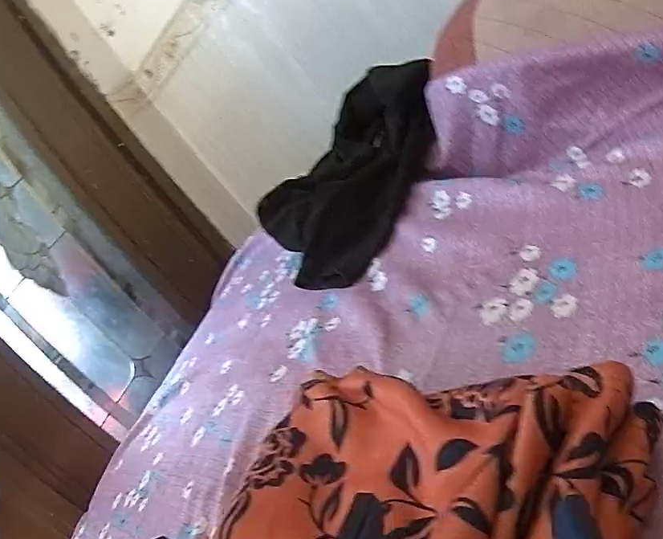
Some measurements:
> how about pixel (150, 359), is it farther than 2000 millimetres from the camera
No.
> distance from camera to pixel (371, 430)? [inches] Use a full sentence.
The estimated depth of pixel (371, 430) from the camera is 10.1 inches.
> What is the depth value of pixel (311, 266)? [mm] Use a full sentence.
The distance from the camera to pixel (311, 266) is 610 millimetres.
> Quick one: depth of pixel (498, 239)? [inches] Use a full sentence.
From where the picture was taken, pixel (498, 239) is about 16.3 inches away.
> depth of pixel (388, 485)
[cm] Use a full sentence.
In camera coordinates, pixel (388, 485) has a depth of 21.8 centimetres.
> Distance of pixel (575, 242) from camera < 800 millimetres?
Yes.
